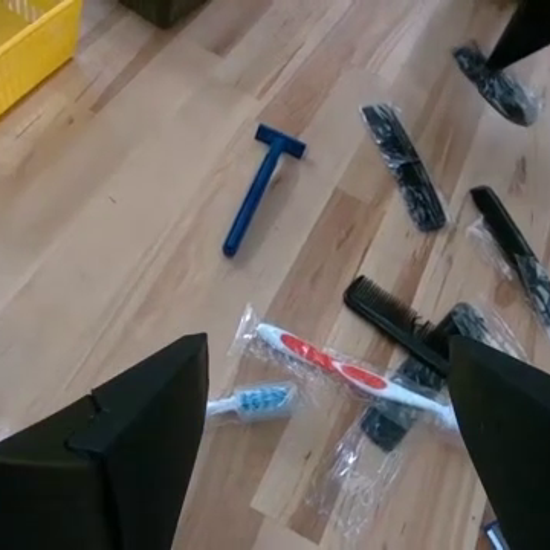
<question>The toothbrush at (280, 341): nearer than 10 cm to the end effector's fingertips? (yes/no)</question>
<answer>No</answer>
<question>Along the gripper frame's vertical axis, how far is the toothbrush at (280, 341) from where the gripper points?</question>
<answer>Down by 8.7 cm</answer>
